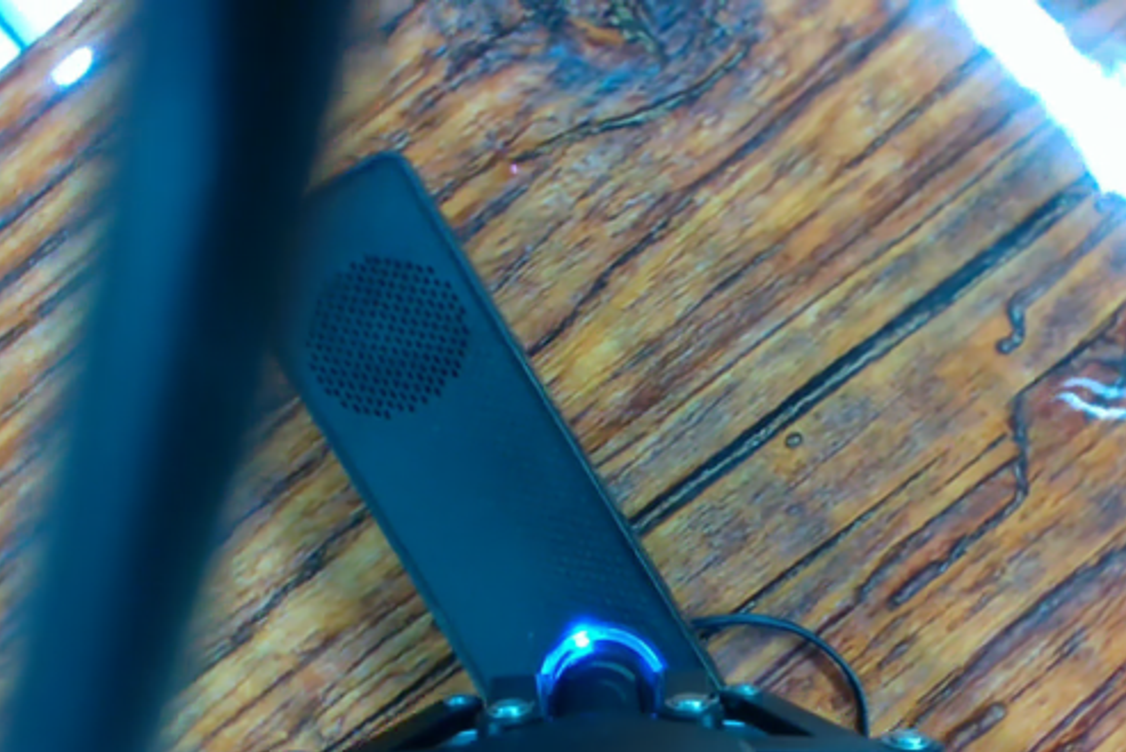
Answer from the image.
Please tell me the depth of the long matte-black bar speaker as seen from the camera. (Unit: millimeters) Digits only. 286
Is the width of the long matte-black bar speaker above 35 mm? yes
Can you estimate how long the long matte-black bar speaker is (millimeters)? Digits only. 138
